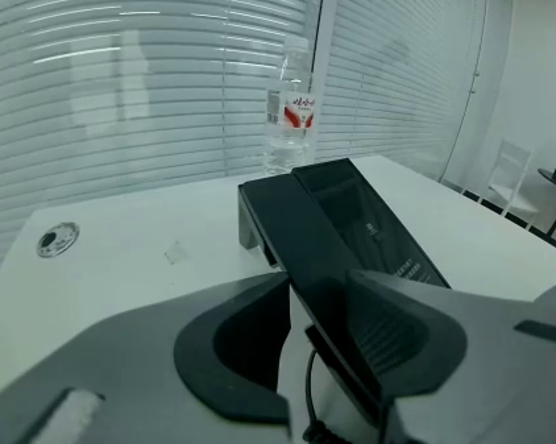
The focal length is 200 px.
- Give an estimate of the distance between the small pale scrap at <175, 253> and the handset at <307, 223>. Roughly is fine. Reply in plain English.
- As the crow flies, the small pale scrap at <175, 253> to the handset at <307, 223> is 16 cm.
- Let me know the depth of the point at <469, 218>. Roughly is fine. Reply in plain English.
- Measured from the camera, the point at <469, 218> is 28 cm away.
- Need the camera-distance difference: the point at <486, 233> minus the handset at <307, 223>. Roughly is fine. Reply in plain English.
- Subtracting the depth of the handset at <307, 223> from that of the point at <486, 233> gives 11 cm.
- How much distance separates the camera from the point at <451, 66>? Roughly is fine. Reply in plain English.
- Judging by eye, the point at <451, 66> is 47 cm from the camera.
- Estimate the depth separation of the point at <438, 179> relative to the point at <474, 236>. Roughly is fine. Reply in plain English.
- From the camera, the point at <438, 179> is more distant than the point at <474, 236> by 74 cm.
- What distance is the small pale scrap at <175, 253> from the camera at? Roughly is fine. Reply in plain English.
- Relative to the camera, the small pale scrap at <175, 253> sits at a depth of 22 cm.
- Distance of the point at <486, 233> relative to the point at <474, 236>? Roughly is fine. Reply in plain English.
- The estimated distance from the point at <486, 233> to the point at <474, 236> is 4 cm.
